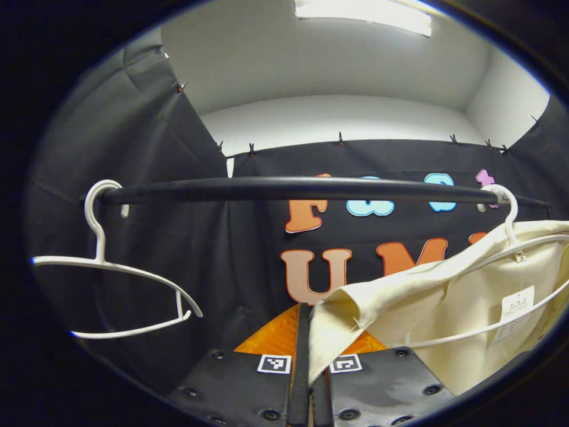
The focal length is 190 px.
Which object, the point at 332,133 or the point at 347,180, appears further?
the point at 332,133

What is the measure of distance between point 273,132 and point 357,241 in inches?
43.92

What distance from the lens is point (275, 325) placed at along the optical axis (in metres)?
0.103

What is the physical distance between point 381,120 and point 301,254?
1439 mm

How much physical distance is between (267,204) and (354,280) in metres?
0.579

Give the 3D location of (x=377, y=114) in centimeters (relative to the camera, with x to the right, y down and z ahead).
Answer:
(79.2, -101.6, 133.2)

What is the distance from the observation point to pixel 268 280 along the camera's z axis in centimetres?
86.7

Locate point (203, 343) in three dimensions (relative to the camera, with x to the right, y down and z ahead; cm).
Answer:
(-35.1, 58.2, 53.8)

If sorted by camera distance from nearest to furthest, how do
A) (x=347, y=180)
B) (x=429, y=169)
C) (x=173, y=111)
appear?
(x=347, y=180) → (x=173, y=111) → (x=429, y=169)

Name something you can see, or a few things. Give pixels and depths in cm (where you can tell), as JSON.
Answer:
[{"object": "black rail", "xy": [298, 190], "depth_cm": 12.9}, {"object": "empty white hanger", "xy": [114, 279]}, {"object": "cream garment", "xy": [464, 308]}]

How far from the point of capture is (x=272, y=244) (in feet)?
2.918

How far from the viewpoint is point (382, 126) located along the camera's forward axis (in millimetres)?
1287

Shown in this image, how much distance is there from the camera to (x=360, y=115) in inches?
53.33

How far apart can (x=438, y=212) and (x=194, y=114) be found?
1264 millimetres

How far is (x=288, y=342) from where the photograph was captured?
84mm

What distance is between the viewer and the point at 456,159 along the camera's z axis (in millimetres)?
695

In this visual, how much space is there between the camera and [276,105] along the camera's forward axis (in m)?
1.465

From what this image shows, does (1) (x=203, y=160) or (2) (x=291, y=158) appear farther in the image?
(2) (x=291, y=158)
